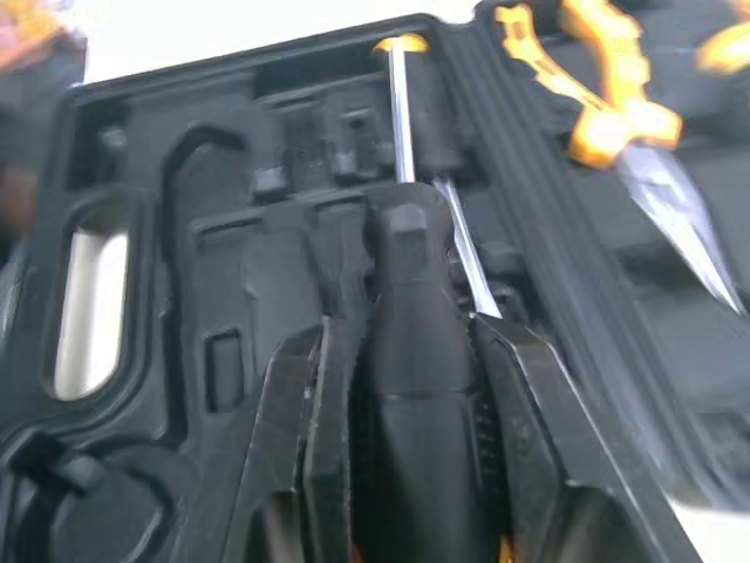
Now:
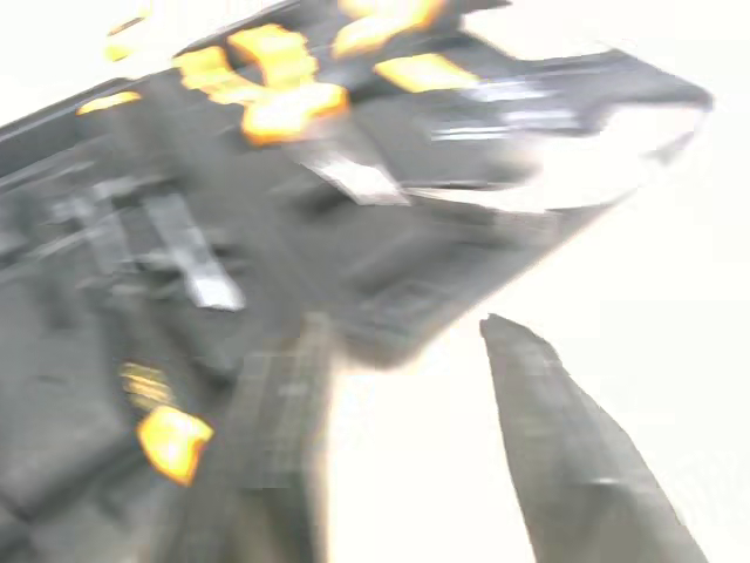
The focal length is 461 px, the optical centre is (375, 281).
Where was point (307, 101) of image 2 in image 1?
[646, 123]
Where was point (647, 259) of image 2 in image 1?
out of view
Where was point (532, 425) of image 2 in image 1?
on the gripper
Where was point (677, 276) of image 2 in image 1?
out of view
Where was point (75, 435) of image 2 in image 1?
hidden
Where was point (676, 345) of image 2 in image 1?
out of view
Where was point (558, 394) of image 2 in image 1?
on the gripper
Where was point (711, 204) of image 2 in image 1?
out of view
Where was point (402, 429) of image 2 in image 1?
out of view
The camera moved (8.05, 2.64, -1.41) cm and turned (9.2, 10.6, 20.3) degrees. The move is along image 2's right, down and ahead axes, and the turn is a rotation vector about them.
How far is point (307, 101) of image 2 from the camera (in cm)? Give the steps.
Same point in image 1: (646, 123)
Lens distortion: small
Corrected for the turn = (646, 123) rotated by (-9.2, -10.6, -20.3) degrees = (484, 150)
Disparity in x = 484 − 307 = 177 px
Pixels from centre = 484 − 375 = 109 px
Depth = (focal length × move right − pixels from centre × move ahead) ÷ disparity = (461 × 8.05 − 109 × (-1.41)) ÷ 177 = (3711.05 − (-153.69)) ÷ 177 = 3864.74 ÷ 177 = 21.8 cm
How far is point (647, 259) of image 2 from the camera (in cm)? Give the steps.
Same point in image 1: out of view, so can't triangulate
Depth by eye ≈ 16.9 cm
